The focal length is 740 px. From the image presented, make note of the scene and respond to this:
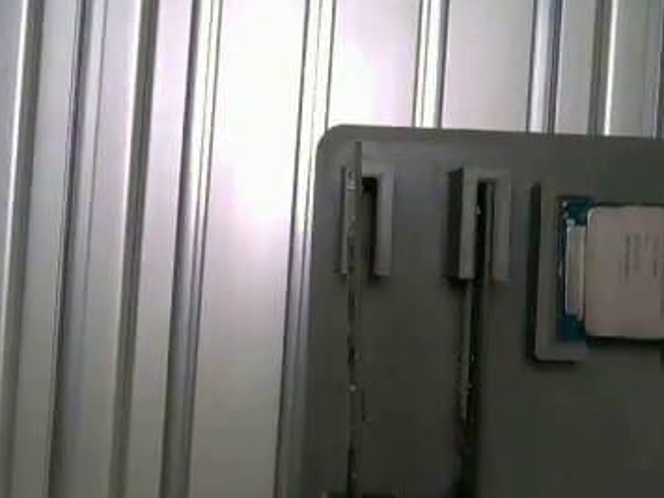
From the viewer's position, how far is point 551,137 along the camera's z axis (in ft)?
0.823

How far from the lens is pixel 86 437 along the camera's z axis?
253mm

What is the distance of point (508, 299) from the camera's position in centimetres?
24.9

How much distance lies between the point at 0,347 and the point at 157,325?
0.056m

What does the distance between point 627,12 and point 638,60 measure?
0.058ft

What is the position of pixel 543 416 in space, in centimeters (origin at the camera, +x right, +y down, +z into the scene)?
(7.1, 5.6, 24.9)

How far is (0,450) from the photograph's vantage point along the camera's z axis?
0.254 metres

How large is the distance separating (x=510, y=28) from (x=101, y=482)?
0.700 feet

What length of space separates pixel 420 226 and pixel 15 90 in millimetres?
149

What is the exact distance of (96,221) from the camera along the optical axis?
25.4 cm

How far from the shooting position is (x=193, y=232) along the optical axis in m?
0.256

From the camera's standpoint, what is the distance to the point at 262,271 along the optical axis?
255 mm

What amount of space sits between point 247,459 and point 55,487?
0.068 metres

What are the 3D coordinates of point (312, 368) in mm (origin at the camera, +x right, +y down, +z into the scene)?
(-7, 40, 248)

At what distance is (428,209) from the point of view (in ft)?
0.816

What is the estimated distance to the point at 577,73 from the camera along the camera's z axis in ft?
0.850

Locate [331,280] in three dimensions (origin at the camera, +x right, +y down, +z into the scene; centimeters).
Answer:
(-0.1, 1.1, 24.9)
